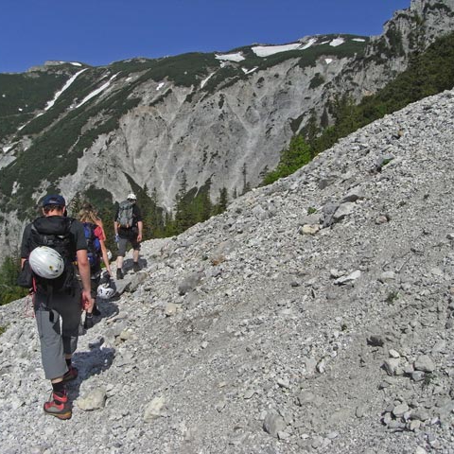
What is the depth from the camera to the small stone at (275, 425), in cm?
517.2
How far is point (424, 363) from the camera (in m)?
4.988
